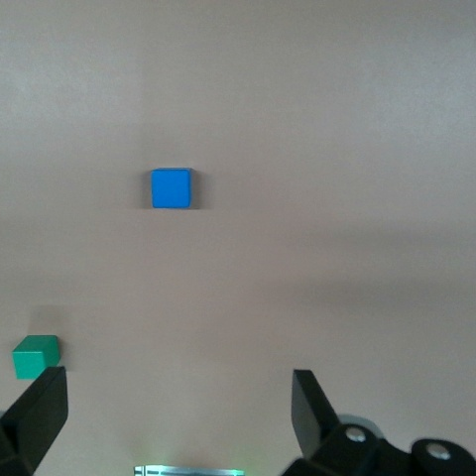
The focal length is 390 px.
Lining up with the blue block seen at (170, 182) — what's the left/right and up/down move for the gripper?
A. 4 cm to the left, then 9 cm down B. 4 cm to the right, then 9 cm down C. 4 cm to the right, then 9 cm up D. 4 cm to the left, then 9 cm up
=> D
How far forward until the jaws are level with the blue block seen at (170, 182)?
A. 35 cm B. 25 cm
=> A
